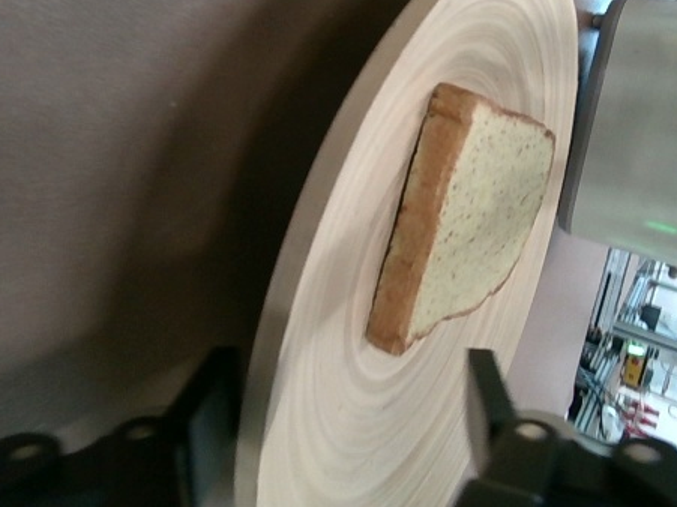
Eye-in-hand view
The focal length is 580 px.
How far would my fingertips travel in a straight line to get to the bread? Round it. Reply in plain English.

I'd put it at 10cm.

